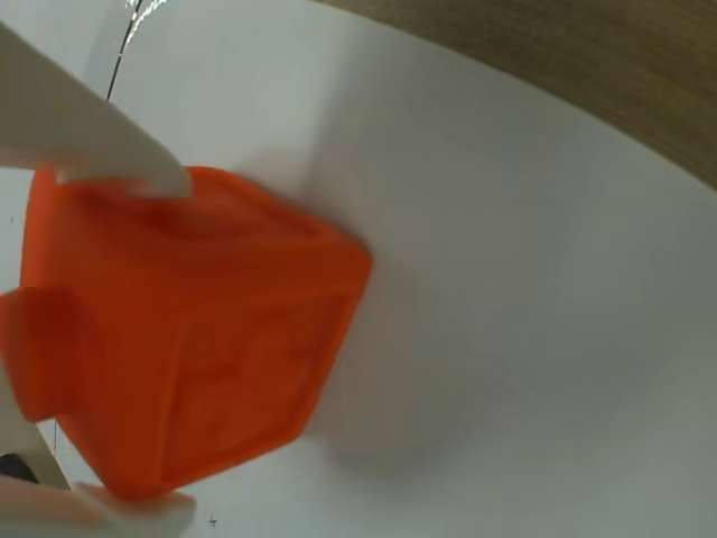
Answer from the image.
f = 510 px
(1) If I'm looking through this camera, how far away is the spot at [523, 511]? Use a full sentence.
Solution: The range from the camera to the spot at [523, 511] is 11.2 cm.
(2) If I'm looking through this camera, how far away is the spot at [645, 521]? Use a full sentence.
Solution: The range from the camera to the spot at [645, 521] is 9.2 cm.
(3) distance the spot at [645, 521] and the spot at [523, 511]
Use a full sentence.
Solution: The segment joining the spot at [645, 521] and the spot at [523, 511] has a length of 3.4 cm.
